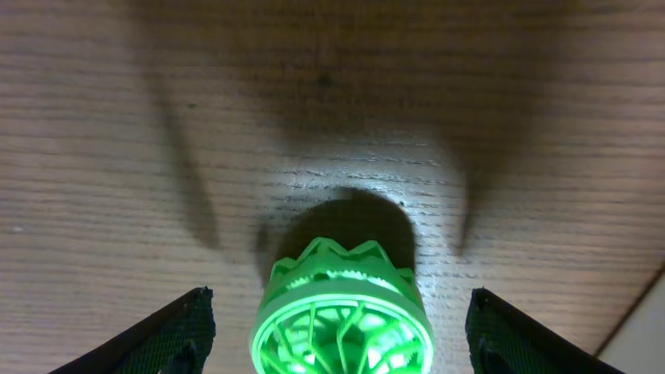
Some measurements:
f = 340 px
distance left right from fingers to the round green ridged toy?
0.3 cm right
